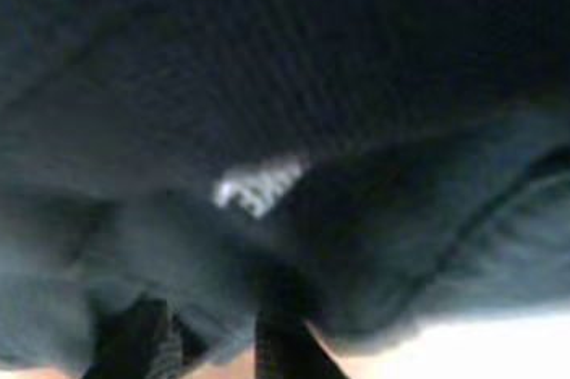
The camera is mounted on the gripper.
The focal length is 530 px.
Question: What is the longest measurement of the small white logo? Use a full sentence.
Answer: Based on the photo, the length of the small white logo is estimated at 0.8 inches.

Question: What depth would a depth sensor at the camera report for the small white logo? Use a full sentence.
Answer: Relative to the camera, the small white logo sits at a depth of 4.7 inches.

